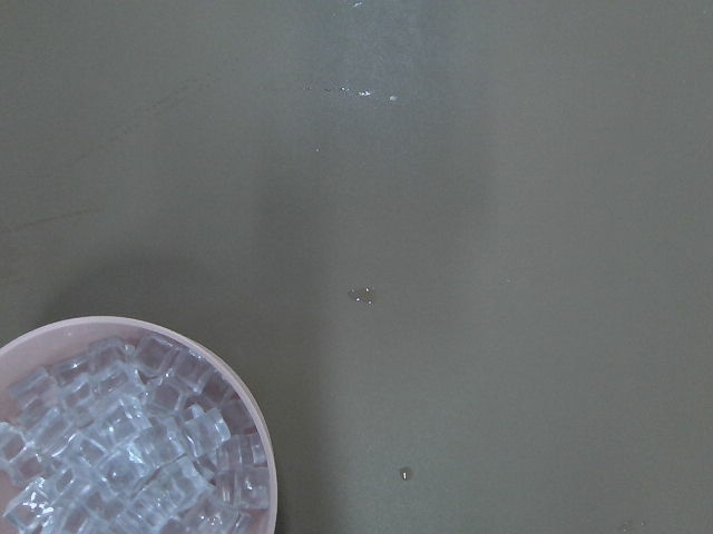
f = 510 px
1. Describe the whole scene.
A pale pink round container full of clear, shiny cubes is at the lower left, partly cut off by the edge of the photo. The rest of the view is a mostly bare grey surface with a few small droplets or bits, some faint marks and soft shadows.
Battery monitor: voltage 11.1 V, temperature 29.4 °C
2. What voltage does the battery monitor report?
The battery monitor reports 11.1 V.
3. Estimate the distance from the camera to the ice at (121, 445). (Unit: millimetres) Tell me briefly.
320 mm.
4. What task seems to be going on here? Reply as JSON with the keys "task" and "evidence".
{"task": "unclear, possibly scooping or picking up clear cubes", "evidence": "a container full of clear cubes is in view, but no action is visible"}
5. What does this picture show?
A round, pale pink container filled with clear, ice-like cubes sits on a plain grey surface.
